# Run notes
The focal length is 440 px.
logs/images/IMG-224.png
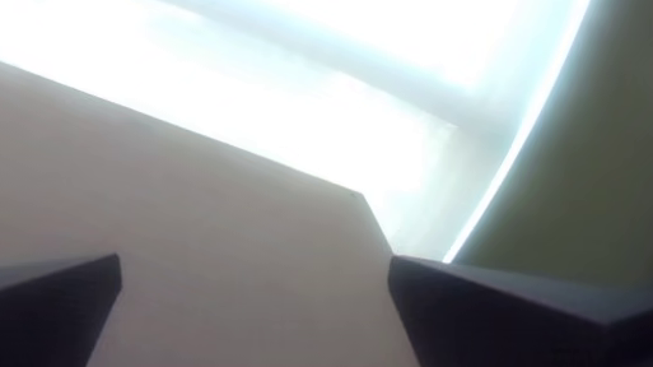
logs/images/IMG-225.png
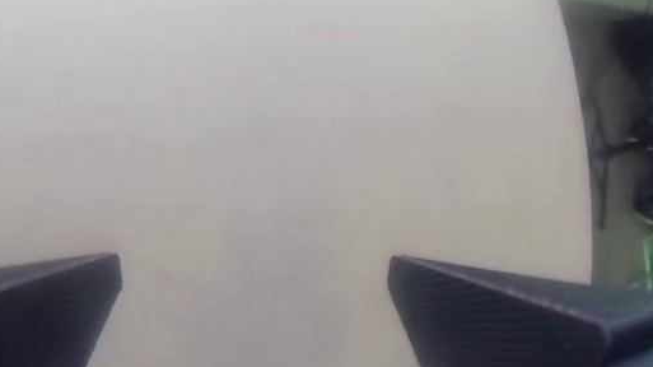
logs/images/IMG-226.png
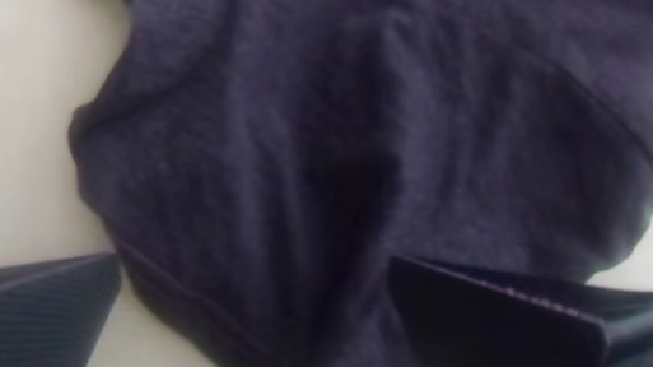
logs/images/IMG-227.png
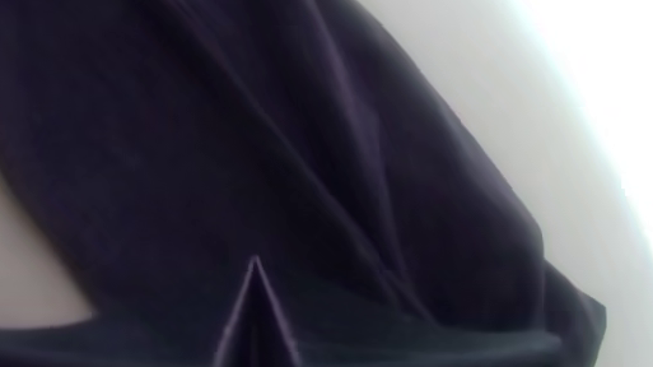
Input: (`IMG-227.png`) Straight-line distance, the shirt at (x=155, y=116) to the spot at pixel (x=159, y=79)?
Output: 1.9 cm
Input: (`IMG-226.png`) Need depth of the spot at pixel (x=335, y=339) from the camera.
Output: 12.8 cm
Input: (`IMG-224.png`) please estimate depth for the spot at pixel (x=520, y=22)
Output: 67.2 cm
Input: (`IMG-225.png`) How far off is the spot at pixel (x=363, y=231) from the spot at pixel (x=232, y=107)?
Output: 11.3 cm
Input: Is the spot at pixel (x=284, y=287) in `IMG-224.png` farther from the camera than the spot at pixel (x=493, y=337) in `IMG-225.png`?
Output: yes
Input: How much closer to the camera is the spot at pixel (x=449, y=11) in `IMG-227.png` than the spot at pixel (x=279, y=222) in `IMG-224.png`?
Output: 13.5 cm
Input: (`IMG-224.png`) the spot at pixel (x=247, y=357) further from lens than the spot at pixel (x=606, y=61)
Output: no
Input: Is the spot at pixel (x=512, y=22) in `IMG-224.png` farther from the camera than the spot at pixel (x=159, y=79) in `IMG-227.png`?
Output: yes
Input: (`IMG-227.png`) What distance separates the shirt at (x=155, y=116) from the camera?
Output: 19.7 cm
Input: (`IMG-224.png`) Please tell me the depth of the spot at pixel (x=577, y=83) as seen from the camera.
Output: 69.3 cm
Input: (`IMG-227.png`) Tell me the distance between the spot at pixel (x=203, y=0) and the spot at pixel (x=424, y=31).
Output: 15.2 cm
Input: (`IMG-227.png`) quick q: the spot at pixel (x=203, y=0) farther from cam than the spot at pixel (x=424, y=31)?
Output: no
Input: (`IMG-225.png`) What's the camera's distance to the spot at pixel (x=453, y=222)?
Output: 27.7 cm
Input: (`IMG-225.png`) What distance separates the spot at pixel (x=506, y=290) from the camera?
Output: 6.7 cm
